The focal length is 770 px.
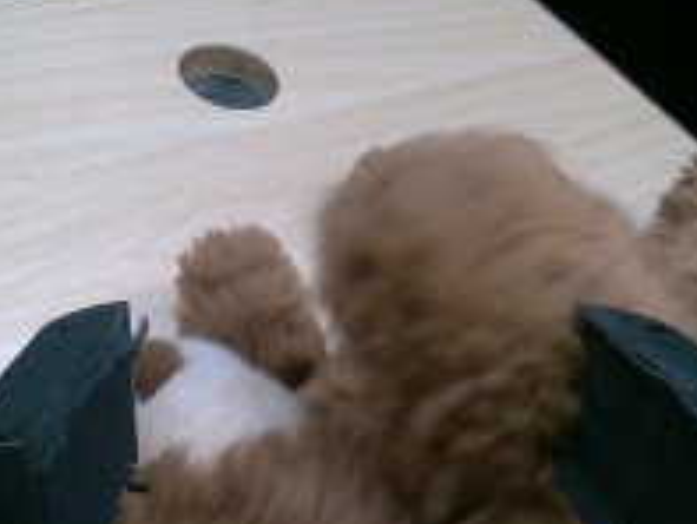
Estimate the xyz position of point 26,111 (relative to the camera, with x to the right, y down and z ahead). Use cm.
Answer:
(-13.7, -6.4, 32.2)

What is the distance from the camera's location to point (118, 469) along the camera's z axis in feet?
0.301

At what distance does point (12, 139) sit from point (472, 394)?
10.57 inches

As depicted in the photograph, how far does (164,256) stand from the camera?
29.4cm

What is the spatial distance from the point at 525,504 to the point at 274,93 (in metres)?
0.312

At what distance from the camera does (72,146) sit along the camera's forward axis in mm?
317

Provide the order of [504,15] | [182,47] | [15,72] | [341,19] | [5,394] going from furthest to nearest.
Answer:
1. [504,15]
2. [341,19]
3. [182,47]
4. [15,72]
5. [5,394]

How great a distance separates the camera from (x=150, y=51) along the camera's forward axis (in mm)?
373

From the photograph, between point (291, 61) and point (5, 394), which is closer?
point (5, 394)

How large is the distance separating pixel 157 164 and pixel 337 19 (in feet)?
0.551

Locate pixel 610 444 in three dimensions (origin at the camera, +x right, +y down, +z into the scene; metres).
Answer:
(0.031, 0.022, 0.092)

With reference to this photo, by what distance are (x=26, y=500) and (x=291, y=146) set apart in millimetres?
302

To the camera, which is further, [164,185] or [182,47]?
[182,47]

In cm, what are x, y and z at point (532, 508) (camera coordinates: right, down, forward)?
(2.4, 3.2, 10.0)

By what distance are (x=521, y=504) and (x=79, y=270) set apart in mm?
217

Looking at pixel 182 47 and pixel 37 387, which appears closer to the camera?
pixel 37 387

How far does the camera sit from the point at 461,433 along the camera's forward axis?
0.333 ft

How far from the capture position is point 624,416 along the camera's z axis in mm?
89

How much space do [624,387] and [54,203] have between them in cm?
25.5

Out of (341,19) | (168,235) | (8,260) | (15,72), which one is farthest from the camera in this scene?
(341,19)

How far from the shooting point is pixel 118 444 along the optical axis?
0.303 feet

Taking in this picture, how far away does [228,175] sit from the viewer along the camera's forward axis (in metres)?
0.334

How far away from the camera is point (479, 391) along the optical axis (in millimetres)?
100
